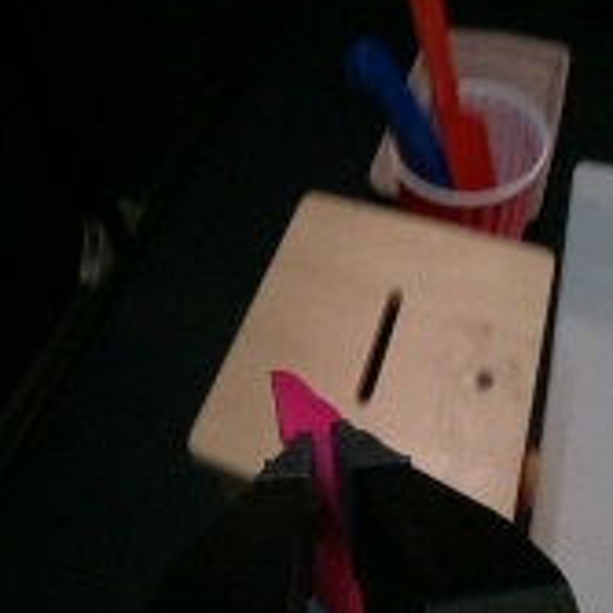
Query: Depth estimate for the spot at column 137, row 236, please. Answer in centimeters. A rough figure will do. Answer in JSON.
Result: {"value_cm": 53}
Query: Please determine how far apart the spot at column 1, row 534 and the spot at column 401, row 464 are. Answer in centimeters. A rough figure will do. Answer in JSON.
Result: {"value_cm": 37}
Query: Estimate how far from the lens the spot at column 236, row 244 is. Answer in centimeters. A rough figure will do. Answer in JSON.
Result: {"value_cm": 51}
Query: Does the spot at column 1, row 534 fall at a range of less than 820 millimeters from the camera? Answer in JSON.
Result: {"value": true}
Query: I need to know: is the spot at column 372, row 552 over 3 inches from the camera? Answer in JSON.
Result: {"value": true}
